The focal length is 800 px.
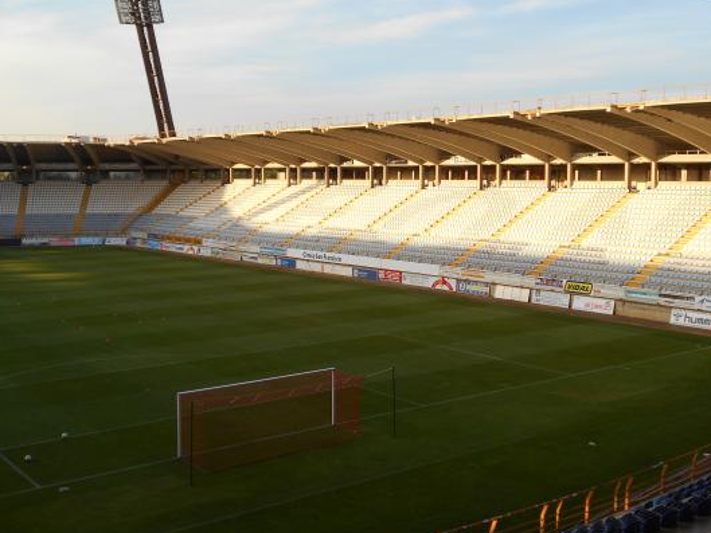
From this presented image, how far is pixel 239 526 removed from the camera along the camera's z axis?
45.6ft

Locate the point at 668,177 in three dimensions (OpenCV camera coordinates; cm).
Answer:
(1814, -514, 4622)

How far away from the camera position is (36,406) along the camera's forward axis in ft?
68.2

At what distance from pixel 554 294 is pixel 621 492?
2336 cm

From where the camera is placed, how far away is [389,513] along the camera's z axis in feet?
47.5

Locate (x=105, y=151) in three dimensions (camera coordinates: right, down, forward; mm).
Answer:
(-23949, -11078, 76605)

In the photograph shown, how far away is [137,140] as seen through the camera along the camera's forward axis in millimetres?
70333

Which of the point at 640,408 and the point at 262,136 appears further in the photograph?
the point at 262,136

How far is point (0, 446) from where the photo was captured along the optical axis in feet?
58.1

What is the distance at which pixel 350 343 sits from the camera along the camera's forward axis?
2913 cm

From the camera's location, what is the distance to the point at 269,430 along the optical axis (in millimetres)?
18531

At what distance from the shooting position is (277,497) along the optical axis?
599 inches

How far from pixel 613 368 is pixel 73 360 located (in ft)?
56.9

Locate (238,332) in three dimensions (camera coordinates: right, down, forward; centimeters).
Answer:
(-450, 253, 3088)

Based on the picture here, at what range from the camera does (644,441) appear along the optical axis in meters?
18.5

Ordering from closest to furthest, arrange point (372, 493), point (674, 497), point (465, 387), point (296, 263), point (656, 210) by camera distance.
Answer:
point (674, 497)
point (372, 493)
point (465, 387)
point (656, 210)
point (296, 263)

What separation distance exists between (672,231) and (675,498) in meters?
31.1

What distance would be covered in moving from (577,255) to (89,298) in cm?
2517

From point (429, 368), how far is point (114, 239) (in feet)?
175

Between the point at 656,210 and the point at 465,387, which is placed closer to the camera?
the point at 465,387

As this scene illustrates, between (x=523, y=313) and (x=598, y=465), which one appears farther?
(x=523, y=313)

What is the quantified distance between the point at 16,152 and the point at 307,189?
28210 millimetres

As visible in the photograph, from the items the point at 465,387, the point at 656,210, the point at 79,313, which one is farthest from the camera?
the point at 656,210
